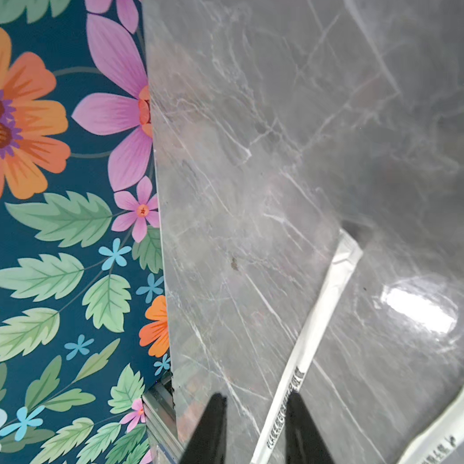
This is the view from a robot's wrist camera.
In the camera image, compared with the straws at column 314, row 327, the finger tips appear lower.
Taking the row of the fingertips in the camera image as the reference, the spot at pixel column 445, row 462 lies below it.
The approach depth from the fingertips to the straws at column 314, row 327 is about 2.1 in.
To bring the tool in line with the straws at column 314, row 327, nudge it right.
